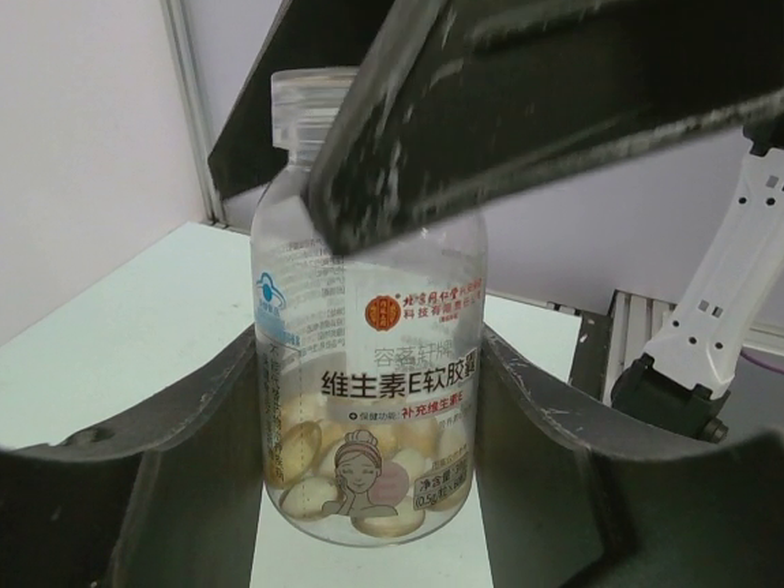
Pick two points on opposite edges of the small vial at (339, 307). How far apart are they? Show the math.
True span ≈ 4.9 cm
Edges: (255, 307), (483, 307)
Apparent span = 483 - 255 = 228 px
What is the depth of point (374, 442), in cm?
10.7
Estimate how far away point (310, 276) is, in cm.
10.2
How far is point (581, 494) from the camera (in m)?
0.07
